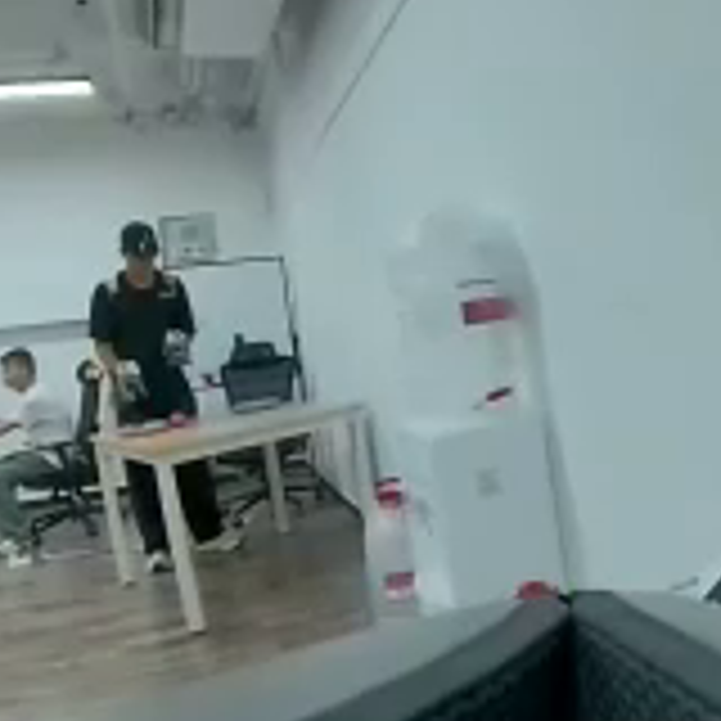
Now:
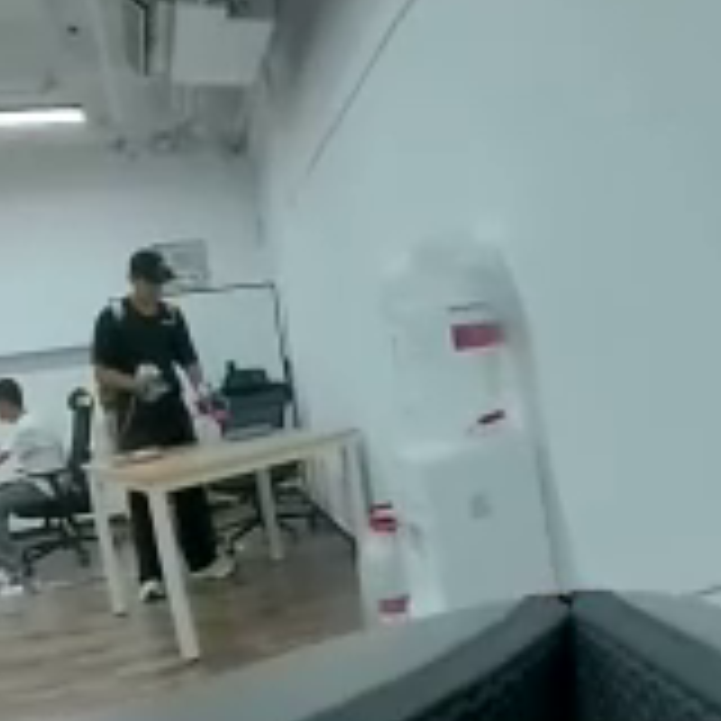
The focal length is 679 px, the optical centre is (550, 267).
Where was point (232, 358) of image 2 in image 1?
[239, 331]
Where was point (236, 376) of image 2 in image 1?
[244, 349]
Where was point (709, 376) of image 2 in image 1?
out of view
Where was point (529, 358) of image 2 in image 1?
[538, 334]
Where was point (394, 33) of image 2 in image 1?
[406, 5]
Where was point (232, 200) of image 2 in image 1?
[241, 172]
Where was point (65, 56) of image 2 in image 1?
[74, 27]
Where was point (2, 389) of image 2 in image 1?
[14, 359]
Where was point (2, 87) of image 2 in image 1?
[11, 59]
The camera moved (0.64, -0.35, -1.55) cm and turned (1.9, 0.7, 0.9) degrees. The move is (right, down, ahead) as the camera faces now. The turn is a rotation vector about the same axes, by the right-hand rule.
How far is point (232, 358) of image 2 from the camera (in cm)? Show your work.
Same point in image 1: (239, 331)
Lens distortion: too large to triangulate
Depth ≈ 459.5 cm
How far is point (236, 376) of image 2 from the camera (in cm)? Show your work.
Same point in image 1: (244, 349)
Lens distortion: too large to triangulate
Depth ≈ 444.1 cm
